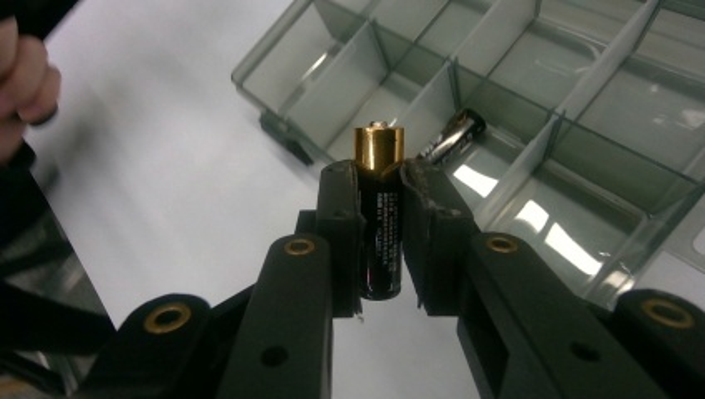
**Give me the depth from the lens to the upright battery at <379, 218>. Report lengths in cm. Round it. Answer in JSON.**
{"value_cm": 11}

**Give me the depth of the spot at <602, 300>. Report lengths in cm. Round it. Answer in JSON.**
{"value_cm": 14}

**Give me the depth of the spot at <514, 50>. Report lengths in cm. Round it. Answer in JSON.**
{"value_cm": 19}

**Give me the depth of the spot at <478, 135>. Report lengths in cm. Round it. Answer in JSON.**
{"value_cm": 18}

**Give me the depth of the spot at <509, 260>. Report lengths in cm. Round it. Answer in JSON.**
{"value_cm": 7}

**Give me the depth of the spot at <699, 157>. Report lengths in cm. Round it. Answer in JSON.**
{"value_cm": 15}

